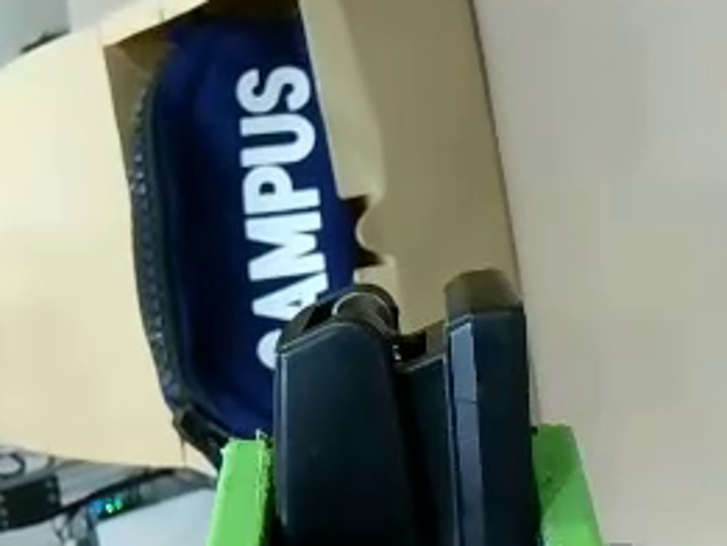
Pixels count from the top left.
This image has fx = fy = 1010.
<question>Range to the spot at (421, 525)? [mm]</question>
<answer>Approx. 130 millimeters.</answer>
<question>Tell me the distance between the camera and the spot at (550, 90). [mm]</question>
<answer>Approx. 396 millimeters.</answer>
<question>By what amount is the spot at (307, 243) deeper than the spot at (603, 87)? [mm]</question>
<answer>Approx. 109 millimeters.</answer>
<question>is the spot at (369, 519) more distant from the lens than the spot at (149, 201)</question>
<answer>No.</answer>
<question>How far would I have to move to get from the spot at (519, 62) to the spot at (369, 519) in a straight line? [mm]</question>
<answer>Approx. 306 millimeters.</answer>
